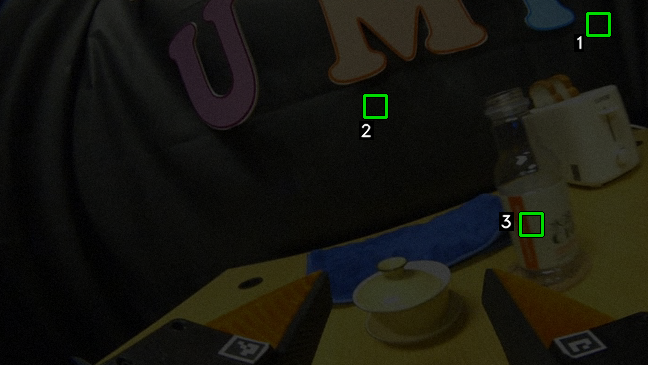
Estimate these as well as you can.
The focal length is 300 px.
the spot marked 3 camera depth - 0.18 m.
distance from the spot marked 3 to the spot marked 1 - 0.69 m.
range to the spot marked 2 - 0.54 m.
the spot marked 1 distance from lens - 0.37 m.
